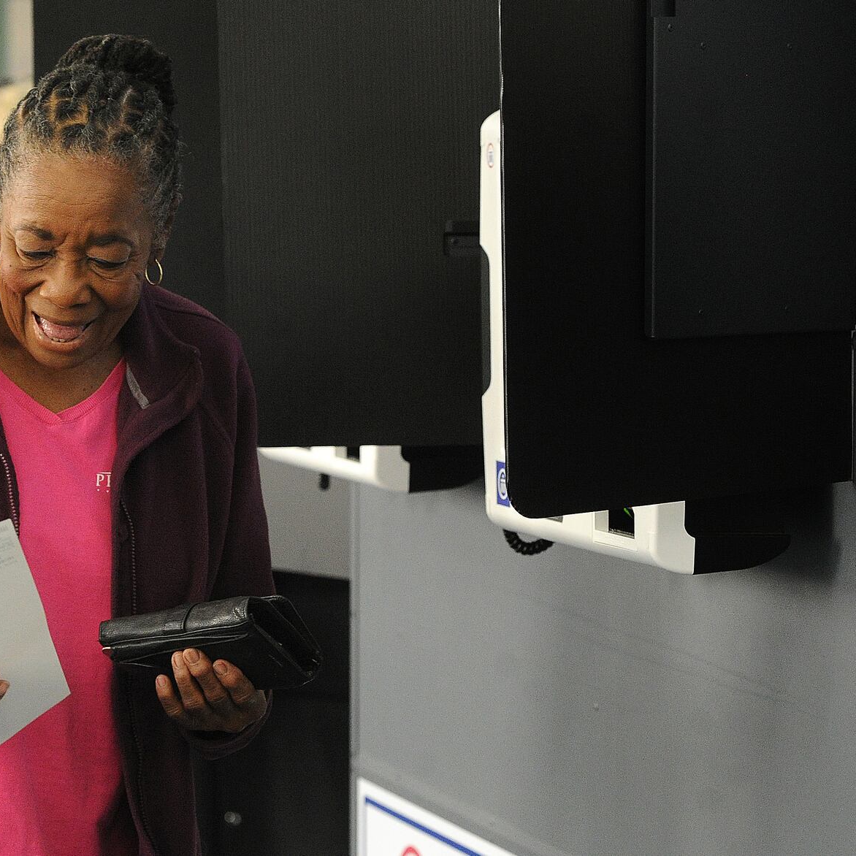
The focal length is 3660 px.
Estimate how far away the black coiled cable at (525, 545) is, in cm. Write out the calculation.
Endpoints: (503, 534), (552, 546)
Actual size ≈ 5.0 cm
Size in the image = sqrt((552 - 503)^2 + (546 - 534)^2) = 50 px
Depth = focal length * actual size / size in the image = 3660 * 5.0 / 50 = 366.0 cm
